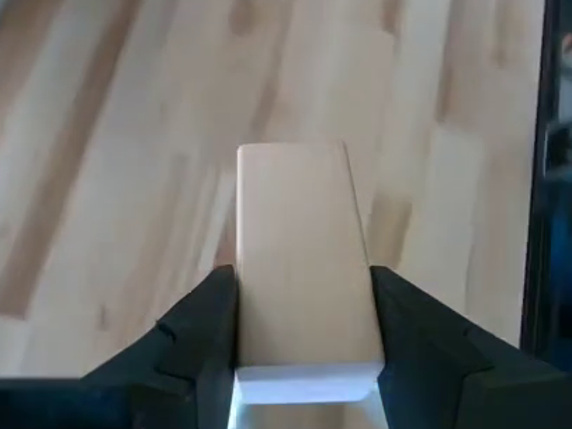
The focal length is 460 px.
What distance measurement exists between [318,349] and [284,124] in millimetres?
230

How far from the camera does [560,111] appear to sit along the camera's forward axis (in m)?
0.387

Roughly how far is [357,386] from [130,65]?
0.805 ft

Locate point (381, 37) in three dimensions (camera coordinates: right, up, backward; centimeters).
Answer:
(7.1, 13.2, -34.3)

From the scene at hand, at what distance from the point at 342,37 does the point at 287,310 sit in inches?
11.13

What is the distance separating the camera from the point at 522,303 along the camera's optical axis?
34.2cm

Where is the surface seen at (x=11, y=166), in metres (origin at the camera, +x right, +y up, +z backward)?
(-0.150, 0.026, -0.240)

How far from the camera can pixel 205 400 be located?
66 mm

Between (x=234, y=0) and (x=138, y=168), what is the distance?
0.135m

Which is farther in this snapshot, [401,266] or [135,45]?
[401,266]

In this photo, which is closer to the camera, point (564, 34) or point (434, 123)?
point (434, 123)

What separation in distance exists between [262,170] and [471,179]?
0.897 feet

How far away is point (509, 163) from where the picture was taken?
362 millimetres

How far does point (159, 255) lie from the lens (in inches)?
10.24

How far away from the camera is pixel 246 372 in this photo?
0.285 feet

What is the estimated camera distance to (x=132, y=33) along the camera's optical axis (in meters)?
0.277

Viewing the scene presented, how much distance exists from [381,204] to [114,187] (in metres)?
0.175

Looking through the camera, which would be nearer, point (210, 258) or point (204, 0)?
point (210, 258)

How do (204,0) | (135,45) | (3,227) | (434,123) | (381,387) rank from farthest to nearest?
(434,123) > (204,0) > (135,45) > (3,227) > (381,387)

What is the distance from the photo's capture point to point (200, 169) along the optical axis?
10.91 inches

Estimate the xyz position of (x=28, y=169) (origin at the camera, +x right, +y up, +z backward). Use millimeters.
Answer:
(-142, 25, -243)

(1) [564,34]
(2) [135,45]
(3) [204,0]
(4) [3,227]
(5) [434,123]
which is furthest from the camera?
(1) [564,34]

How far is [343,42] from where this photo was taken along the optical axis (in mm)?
330
